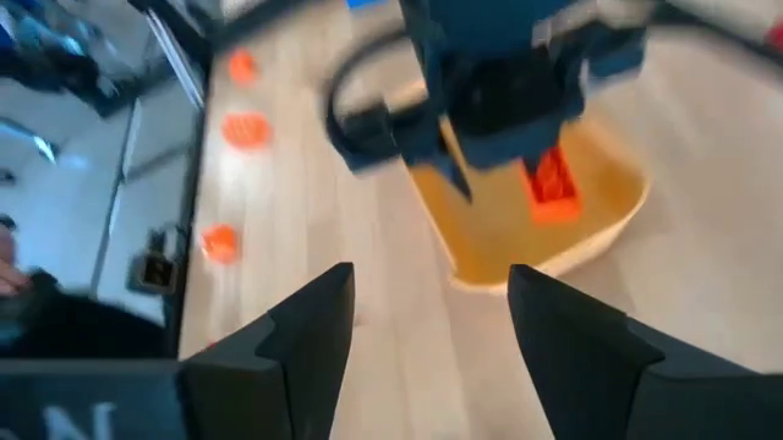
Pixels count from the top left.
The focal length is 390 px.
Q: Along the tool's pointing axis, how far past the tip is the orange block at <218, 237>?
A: 35.6 cm
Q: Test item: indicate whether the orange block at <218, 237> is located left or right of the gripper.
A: Left
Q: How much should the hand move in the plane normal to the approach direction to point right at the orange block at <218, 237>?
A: 22.7 cm to the left, 14.2 cm down
